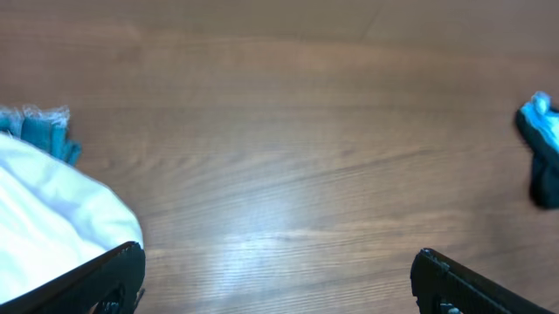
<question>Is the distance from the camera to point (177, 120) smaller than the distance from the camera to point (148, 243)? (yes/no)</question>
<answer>No.</answer>
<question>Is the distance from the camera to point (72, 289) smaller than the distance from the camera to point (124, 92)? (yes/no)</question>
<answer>Yes.</answer>
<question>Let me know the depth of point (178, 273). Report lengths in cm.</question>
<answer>35.1 cm.</answer>
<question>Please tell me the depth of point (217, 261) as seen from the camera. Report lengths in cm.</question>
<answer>36.7 cm.</answer>
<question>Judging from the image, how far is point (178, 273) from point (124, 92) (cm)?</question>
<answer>27.9 cm.</answer>
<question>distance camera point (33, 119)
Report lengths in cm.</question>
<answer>32.8 cm.</answer>
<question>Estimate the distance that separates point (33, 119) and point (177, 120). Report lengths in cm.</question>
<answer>16.8 cm.</answer>
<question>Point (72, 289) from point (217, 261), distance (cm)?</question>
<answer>32.4 cm.</answer>
